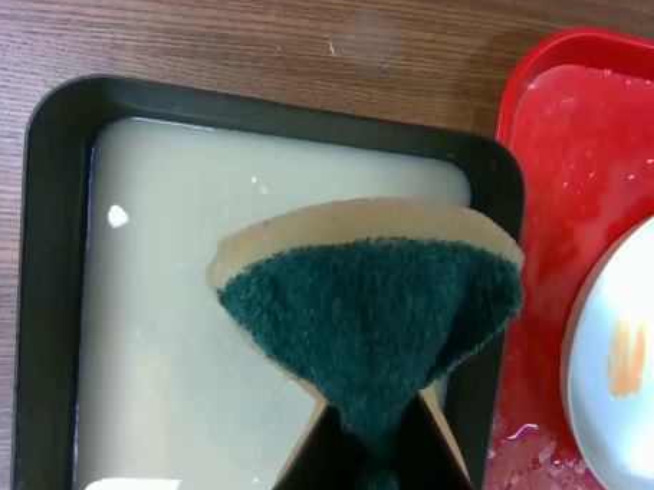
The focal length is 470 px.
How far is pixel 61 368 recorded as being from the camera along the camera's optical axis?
0.658 ft

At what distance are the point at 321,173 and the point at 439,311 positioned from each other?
0.149m

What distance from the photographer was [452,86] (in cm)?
22.4

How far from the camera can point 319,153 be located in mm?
216

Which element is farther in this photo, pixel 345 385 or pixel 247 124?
pixel 247 124

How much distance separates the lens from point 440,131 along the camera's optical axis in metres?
0.183

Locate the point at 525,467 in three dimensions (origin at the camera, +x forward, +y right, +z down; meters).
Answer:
(0.248, 0.111, 0.125)

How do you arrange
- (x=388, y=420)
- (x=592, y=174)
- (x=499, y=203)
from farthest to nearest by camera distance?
1. (x=592, y=174)
2. (x=499, y=203)
3. (x=388, y=420)

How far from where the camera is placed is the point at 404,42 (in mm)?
220

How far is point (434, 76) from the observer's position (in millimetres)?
223

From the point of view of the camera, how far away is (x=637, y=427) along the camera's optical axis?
0.830 ft

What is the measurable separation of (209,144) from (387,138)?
0.078 metres

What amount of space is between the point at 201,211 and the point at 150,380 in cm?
8.0

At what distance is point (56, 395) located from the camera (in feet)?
0.653

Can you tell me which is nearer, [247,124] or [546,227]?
[247,124]

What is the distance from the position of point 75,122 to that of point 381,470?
0.171m

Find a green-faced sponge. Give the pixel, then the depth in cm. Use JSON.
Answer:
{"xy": [371, 311], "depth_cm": 7.5}

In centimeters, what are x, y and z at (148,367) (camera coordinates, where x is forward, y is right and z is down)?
(21.9, -7.9, 5.5)
